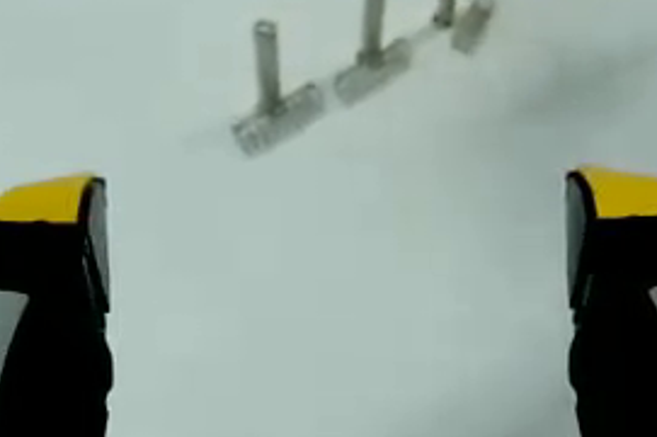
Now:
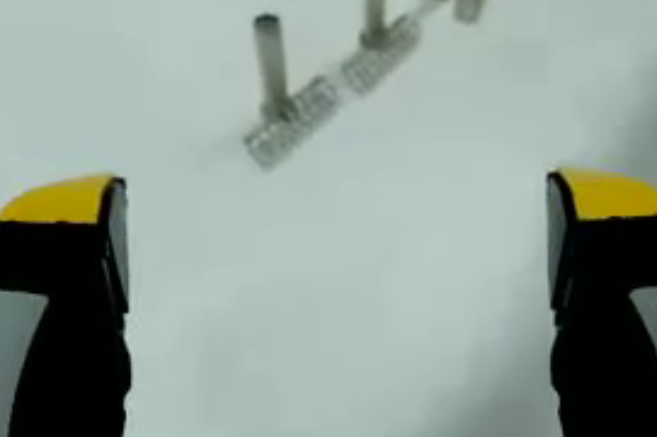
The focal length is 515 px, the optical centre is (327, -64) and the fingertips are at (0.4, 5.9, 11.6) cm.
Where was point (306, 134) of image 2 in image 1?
[293, 134]
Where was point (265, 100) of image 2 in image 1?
[259, 100]
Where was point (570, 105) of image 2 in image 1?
[558, 141]
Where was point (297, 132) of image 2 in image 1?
[284, 130]
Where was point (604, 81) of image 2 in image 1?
[593, 121]
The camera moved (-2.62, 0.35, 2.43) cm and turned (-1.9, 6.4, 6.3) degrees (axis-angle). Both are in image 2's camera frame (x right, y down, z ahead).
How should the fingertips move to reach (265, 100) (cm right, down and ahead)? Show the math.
Same point in image 1: (259, 100)
Lens distortion: small
With the camera's turn undone = (259, 100) rotated by (1.9, -6.4, -6.3) degrees = (218, 94)
Parallax in x = 218 - 265 = -47 px
Pixels from centre = 218 - 327 = -109 px
Depth = (focal length * move right - pixels from centre * move ahead) / parallax = (515 * (-2.62) - (-109) * 2.43) / (-47) = (-1349.3 - (-264.87)) / (-47) = -1084.43 / (-47) = 23.1 cm
Right of the camera ≈ -2.9 cm
Down from the camera ≈ 7.6 cm
From the fingertips = (right, down, depth) - fingertips = (-2.9, 7.6, 23.1) - (0.4, 5.9, 11.6) = (-3.3, 1.7, 11.5) cm
Between the fingers? no
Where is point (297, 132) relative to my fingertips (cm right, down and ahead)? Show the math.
Same point in image 1: (284, 130)
Lens distortion: small
With the camera's turn undone = (284, 130) rotated by (1.9, -6.4, -6.3) degrees = (247, 120)
Parallax in x = 247 - 297 = -50 px
Pixels from centre = 247 - 327 = -80 px
Depth = (focal length * move right - pixels from centre * move ahead) / parallax = (515 * (-2.62) - (-80) * 2.43) / (-50) = (-1349.3 - (-194.4)) / (-50) = -1154.9 / (-50) = 23.1 cm
Right of the camera ≈ -1.5 cm
Down from the camera ≈ 9.3 cm
From the fingertips = (right, down, depth) - fingertips = (-1.5, 9.3, 23.1) - (0.4, 5.9, 11.6) = (-1.9, 3.4, 11.5) cm
Between the fingers? no
